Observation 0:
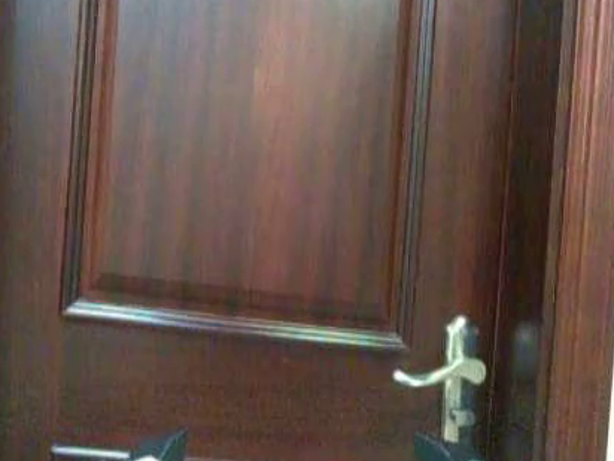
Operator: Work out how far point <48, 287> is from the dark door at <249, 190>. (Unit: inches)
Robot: 10
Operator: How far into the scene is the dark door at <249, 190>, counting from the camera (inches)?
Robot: 25
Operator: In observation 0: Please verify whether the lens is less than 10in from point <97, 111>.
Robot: no
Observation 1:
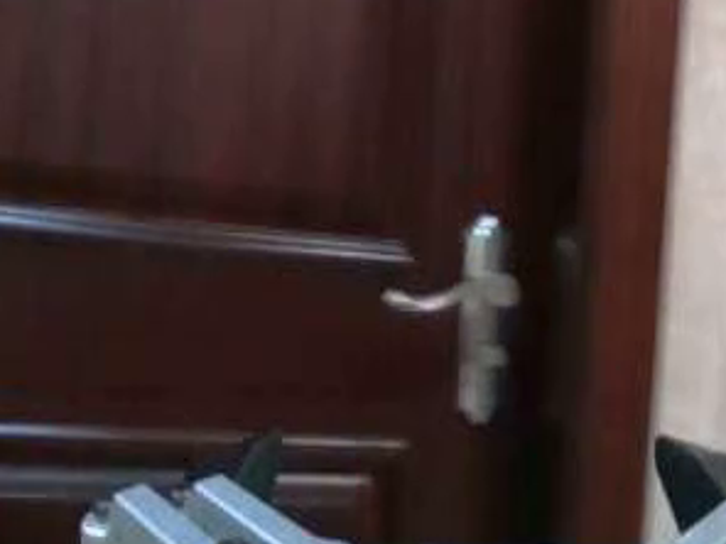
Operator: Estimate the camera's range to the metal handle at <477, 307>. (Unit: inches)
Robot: 29
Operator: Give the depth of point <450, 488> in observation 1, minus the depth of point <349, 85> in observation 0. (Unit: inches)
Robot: 5
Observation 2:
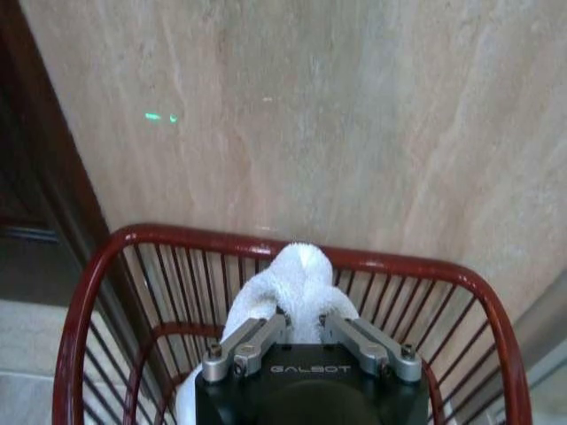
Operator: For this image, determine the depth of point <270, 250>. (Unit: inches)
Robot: 11
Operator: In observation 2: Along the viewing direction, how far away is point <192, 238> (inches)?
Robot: 11
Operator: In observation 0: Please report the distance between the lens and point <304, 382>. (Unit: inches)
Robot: 24
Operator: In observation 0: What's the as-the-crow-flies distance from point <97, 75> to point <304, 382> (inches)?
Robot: 15
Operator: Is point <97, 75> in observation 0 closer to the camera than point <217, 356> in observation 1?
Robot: yes
